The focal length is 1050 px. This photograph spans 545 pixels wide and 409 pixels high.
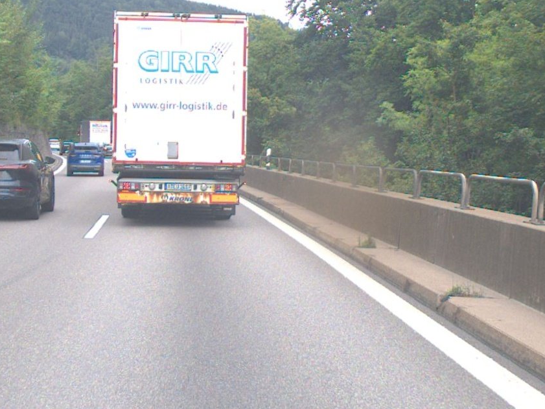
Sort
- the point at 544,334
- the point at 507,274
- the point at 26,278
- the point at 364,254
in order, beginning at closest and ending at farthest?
the point at 544,334 < the point at 507,274 < the point at 26,278 < the point at 364,254

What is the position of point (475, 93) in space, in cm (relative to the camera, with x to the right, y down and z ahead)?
(621, -324, 3231)

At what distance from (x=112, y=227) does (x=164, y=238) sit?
219 cm

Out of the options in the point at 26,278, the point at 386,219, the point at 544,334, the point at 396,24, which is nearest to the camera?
the point at 544,334

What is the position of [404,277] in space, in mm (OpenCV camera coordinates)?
(1473, 779, 11884)

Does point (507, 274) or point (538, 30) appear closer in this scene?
point (507, 274)

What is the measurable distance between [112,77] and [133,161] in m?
1.53

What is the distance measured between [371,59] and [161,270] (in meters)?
40.0

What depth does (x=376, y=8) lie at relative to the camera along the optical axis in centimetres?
5674

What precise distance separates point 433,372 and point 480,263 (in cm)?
418

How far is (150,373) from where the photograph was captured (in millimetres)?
7264

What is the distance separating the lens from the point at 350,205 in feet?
65.1

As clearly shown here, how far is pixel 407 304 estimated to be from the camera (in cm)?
1069

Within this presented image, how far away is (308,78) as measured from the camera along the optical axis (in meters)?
62.5

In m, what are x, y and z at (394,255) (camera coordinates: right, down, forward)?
(1.62, 0.64, 14.08)

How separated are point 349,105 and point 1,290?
4860cm

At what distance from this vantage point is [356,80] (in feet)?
177

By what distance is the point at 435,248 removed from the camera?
13525 millimetres

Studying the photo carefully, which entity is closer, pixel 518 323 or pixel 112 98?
pixel 518 323

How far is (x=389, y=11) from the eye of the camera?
192 ft

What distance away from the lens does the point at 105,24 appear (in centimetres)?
1871

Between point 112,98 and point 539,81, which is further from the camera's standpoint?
point 539,81

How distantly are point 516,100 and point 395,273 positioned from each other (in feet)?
64.5
